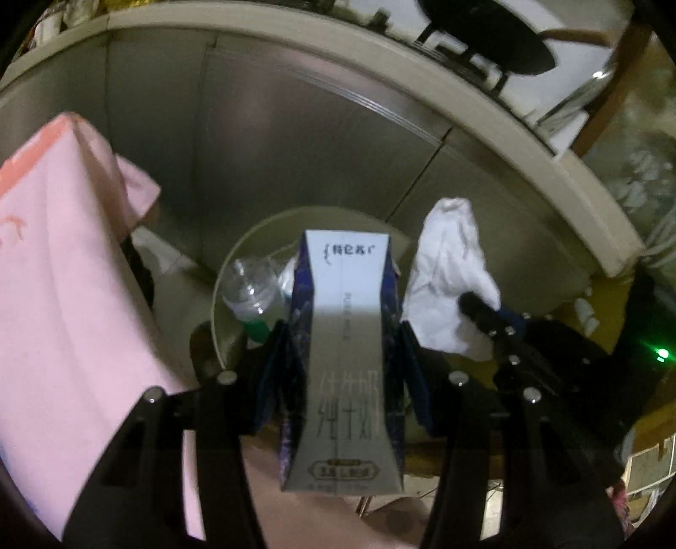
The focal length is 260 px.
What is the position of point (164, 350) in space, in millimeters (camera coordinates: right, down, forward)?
(-88, 41, 102)

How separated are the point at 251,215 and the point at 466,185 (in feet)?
1.258

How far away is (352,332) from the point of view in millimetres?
105

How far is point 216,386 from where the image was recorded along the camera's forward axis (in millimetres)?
72

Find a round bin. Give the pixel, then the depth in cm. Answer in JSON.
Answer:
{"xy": [237, 262], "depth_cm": 18.2}

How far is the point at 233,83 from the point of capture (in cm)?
29.3

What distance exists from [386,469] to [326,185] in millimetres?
367

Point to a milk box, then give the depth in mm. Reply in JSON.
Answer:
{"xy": [344, 359], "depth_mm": 98}

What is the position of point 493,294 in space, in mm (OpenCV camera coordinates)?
(113, 20, 170)

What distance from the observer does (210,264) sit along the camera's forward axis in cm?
69.6

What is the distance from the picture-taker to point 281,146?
1.156ft

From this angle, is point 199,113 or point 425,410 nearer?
point 425,410

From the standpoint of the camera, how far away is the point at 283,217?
0.231 m

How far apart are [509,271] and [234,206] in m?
0.519

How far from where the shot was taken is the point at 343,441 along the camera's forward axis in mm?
76

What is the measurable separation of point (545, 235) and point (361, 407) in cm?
37.8

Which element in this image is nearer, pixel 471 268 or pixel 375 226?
pixel 471 268

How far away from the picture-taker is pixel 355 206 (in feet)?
1.272

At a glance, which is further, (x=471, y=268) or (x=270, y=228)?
(x=270, y=228)

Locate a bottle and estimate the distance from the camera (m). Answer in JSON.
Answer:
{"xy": [249, 292], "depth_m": 0.172}
